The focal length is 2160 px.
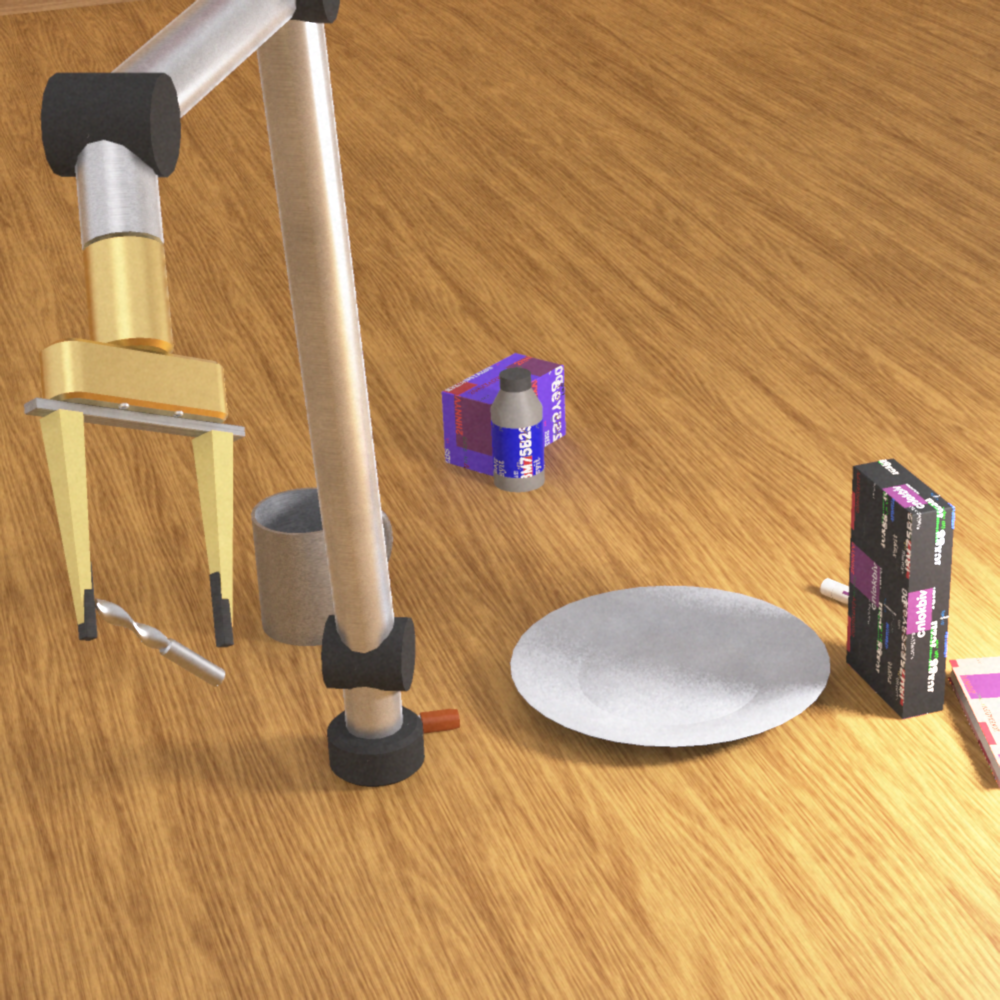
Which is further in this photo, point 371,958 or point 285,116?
point 371,958

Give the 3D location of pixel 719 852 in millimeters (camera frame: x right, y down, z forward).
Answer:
(154, 247, 1519)

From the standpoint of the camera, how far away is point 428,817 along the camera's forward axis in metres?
1.57

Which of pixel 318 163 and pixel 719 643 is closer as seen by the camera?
pixel 318 163

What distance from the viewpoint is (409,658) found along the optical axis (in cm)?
159.8

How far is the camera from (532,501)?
2041mm

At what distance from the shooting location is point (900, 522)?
5.282 feet

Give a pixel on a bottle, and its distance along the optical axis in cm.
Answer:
[517, 433], 203.3 cm

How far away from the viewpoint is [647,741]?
63.82 inches

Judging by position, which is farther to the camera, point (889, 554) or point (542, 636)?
point (542, 636)

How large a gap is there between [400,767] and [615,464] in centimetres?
58.3

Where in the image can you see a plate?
[670,666]

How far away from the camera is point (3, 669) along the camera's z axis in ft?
5.88

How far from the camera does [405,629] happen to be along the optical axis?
1580mm

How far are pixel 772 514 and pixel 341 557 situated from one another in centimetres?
59.6

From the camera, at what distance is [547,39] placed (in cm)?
364.7

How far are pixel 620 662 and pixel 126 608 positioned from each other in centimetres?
44.2

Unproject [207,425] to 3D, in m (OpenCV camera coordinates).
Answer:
(-0.154, -0.039, 1.142)

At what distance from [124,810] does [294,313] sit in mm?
418
